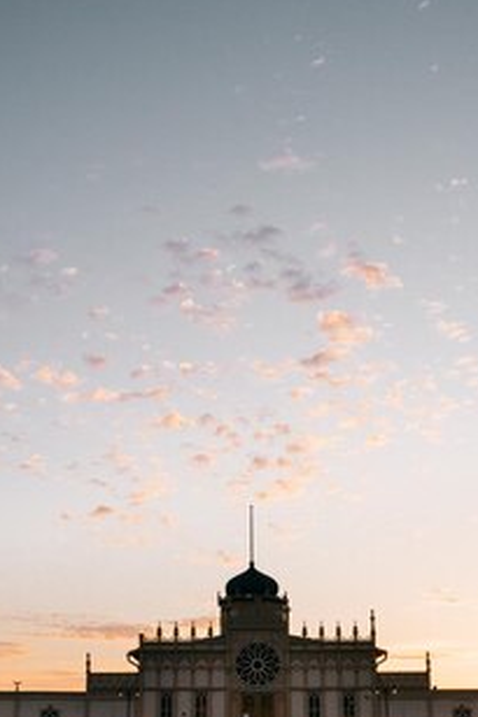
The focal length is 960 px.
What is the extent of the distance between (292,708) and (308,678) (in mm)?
1709

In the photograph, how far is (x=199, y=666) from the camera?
4661 centimetres

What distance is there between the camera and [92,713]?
47134mm

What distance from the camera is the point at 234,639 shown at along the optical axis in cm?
4708

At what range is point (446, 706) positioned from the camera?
4776 cm

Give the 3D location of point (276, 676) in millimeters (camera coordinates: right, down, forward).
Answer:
(1858, 16142, 46202)

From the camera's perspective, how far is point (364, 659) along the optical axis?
1856 inches

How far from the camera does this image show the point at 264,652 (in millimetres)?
46804

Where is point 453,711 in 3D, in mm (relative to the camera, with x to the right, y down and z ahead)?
(11082, 18560, 47672)

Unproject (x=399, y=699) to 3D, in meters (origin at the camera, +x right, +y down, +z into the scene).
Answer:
(8.25, 17.84, 47.44)

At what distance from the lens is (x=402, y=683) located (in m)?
48.0

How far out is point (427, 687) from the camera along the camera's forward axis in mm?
47926

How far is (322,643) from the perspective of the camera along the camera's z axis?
1853 inches
